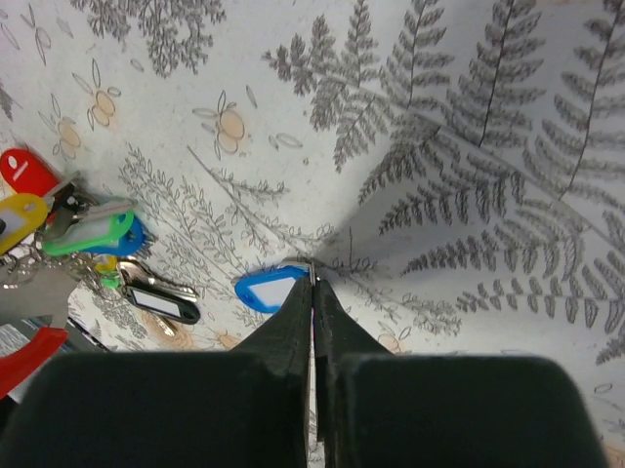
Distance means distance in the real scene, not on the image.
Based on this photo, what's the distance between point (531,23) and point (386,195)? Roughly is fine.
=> 6 cm
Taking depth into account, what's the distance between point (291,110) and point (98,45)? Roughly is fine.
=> 8 cm
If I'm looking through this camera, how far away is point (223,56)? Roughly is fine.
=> 12 cm
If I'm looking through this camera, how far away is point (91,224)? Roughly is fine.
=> 18 cm
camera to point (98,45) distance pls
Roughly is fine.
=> 14 cm
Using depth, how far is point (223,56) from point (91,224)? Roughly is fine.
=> 11 cm
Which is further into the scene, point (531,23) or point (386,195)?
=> Point (386,195)
